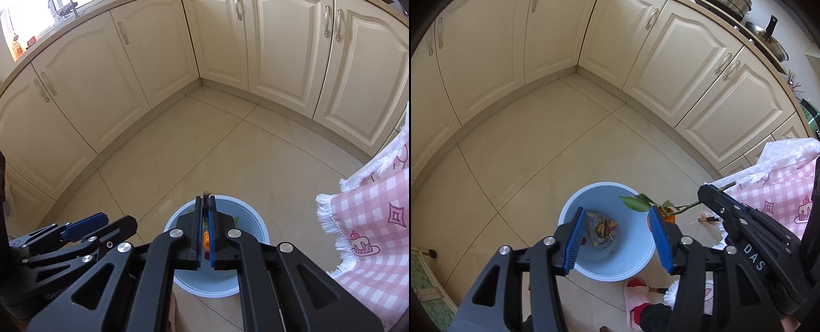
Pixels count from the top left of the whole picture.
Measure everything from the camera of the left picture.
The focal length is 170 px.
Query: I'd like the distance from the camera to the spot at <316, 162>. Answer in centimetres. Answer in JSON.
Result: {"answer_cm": 67.1}
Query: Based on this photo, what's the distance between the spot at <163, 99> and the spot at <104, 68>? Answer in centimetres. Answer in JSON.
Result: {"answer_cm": 45.8}
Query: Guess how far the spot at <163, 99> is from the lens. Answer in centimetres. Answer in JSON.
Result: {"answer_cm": 99.7}
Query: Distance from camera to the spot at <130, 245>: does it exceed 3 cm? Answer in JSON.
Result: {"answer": true}
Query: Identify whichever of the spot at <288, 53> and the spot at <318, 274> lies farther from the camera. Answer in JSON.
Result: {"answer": "spot at <288, 53>"}
